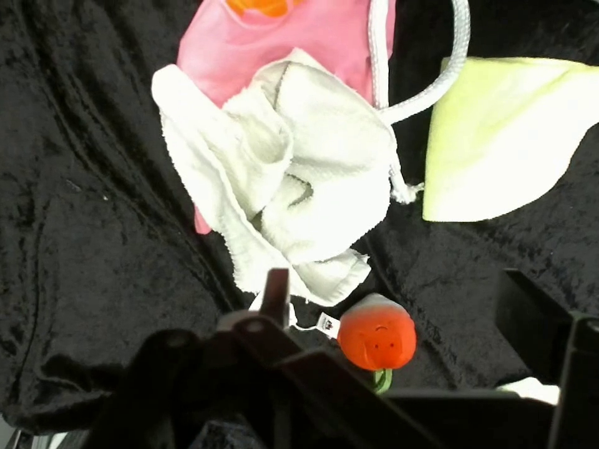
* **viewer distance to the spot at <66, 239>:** 0.43 meters
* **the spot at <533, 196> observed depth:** 0.48 meters
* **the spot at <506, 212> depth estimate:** 0.50 meters
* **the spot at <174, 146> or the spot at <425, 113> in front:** The spot at <174, 146>
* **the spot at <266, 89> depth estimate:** 0.36 meters
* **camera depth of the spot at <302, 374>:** 0.09 meters
